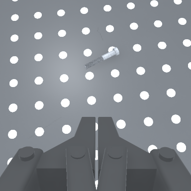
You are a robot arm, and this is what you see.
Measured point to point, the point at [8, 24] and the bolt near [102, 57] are 3.4 inches apart.
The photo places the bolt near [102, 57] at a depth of 6.7 inches.
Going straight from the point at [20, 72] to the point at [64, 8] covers 2.6 inches.
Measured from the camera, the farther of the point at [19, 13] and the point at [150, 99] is the point at [19, 13].
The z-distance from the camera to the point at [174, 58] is 6.8 inches.
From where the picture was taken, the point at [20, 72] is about 6.9 inches away.
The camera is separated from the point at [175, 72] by 6.7 inches.
